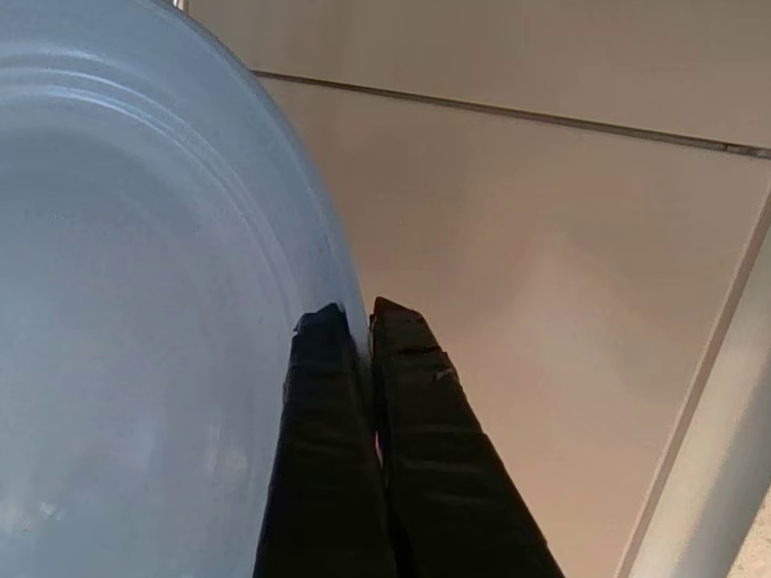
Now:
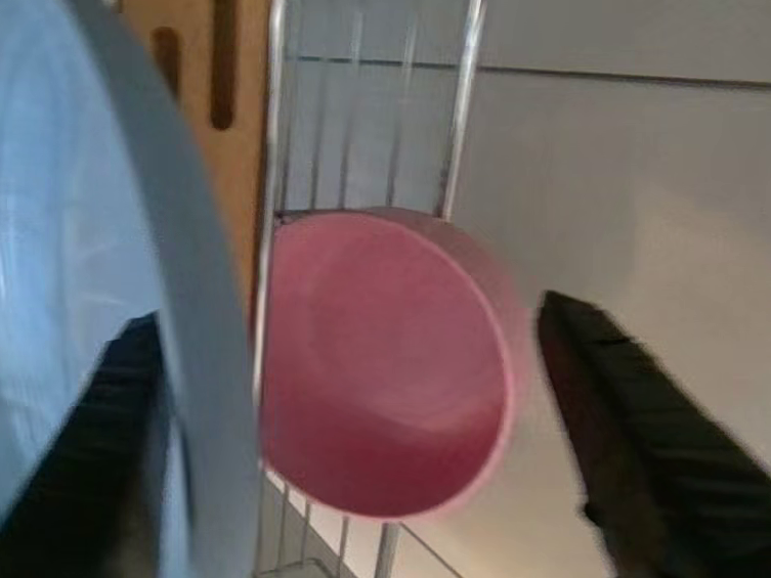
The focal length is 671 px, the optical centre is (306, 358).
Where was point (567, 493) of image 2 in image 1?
hidden
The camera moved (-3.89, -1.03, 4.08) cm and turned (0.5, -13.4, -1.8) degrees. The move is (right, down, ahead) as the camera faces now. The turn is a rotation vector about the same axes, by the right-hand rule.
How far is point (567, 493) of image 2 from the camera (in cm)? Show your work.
In image 1: hidden, so can't triangulate
Depth by eye ≈ 35.8 cm
